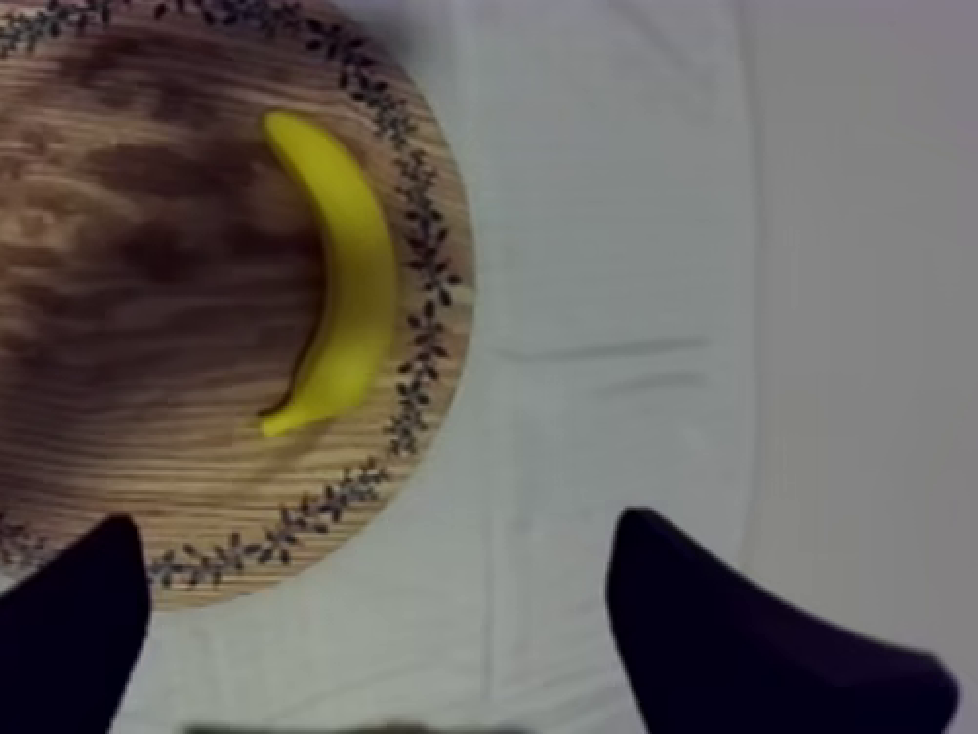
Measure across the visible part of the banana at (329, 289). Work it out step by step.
Actual size ≈ 12.7 cm
Opposite edges: (328, 419), (331, 136)
Size in the image = √((331 - 328)² + (419 - 136)²) = 283 px
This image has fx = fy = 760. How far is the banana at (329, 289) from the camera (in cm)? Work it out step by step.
Depth = focal length · actual size / size in the image = 760 · 12.7 / 283 = 34.1 cm
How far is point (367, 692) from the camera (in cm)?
40.2
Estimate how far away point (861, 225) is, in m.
0.411
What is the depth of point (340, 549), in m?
0.382
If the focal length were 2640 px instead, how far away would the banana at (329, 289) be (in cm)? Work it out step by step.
Depth = focal length · actual size / size in the image = 2640 · 12.7 / 283 = 118.5 cm
